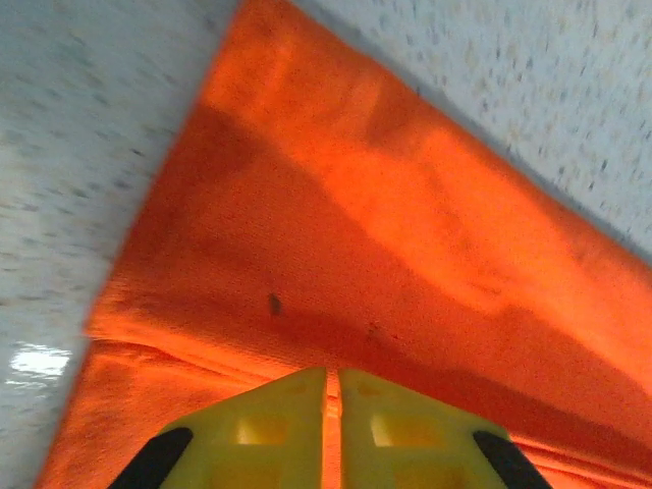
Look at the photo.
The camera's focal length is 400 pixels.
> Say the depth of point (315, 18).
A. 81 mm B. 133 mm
B. 133 mm
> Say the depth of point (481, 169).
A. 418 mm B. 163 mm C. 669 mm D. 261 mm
B. 163 mm
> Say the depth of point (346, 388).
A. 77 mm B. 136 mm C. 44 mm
A. 77 mm
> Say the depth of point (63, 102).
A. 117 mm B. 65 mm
A. 117 mm
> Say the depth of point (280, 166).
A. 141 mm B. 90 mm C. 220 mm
A. 141 mm
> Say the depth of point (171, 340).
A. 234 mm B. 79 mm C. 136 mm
C. 136 mm
